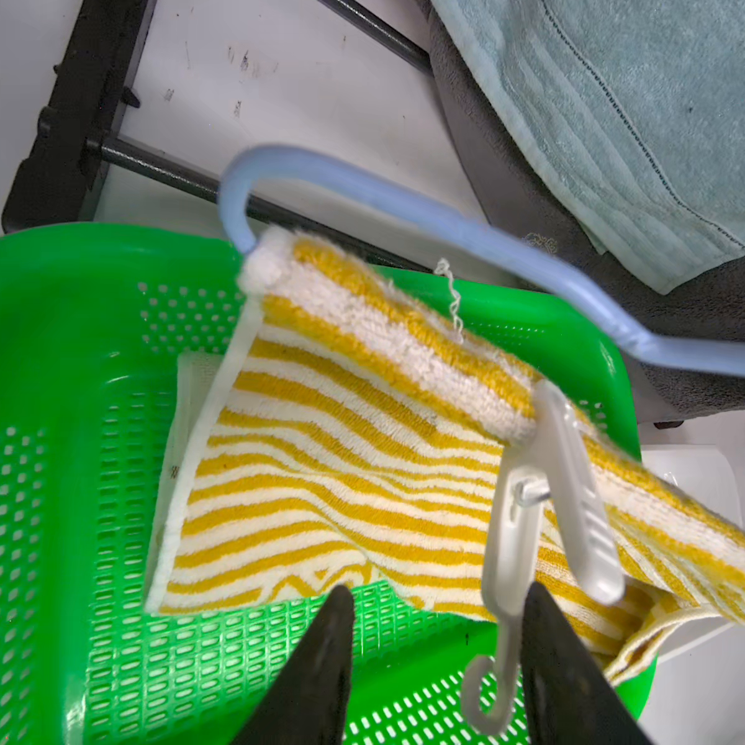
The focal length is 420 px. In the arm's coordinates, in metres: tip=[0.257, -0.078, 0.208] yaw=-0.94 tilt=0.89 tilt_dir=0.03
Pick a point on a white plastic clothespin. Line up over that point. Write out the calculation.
White plastic clothespin: at (543, 467)
Spot straight below the gripper: (277, 530)
Gap right in the picture ≈ 0.018 m
Gap up in the picture ≈ 0.028 m
Picture right, in the arm's axes = (cos(yaw), sin(yaw)) = (cos(-0.94), sin(-0.94)) = (0.590, -0.808)
Picture up, in the arm's axes = (-sin(yaw), cos(yaw)) = (0.808, 0.590)
Move = gap right * picture right + gap up * picture up = 0.018 * (0.590, -0.808) + 0.028 * (0.808, 0.590) = (0.033, 0.002) m
Goal = tip + move = (0.257, -0.078) + (0.033, 0.002) = (0.290, -0.076) m
Length of the move = sqrt(0.033^2 + 0.002^2) = 0.033 m
Lined up before the move (within 0.02 m)? 0.033 >= 0.02, so no
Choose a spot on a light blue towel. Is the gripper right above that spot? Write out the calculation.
Light blue towel: at (713, 125)
Spot straight below the gripper: (277, 530)
Gap right in the picture ≈ 0.174 m
Gap up in the picture ≈ 0.195 m
Picture right, in the arm's axes = (cos(yaw), sin(yaw)) = (cos(-0.94), sin(-0.94)) = (0.590, -0.808)
Picture up, in the arm's axes = (-sin(yaw), cos(yaw)) = (0.808, 0.590)
Move = gap right * picture right + gap up * picture up = 0.174 * (0.590, -0.808) + 0.195 * (0.808, 0.590) = (0.260, -0.026) m
Goal = tip + move = (0.257, -0.078) + (0.260, -0.026) = (0.517, -0.104) m
Length of the move = sqrt(0.260^2 + (-0.026)^2) = 0.261 m
Lined up (within 0.02 m)? 0.261 >= 0.02, so no
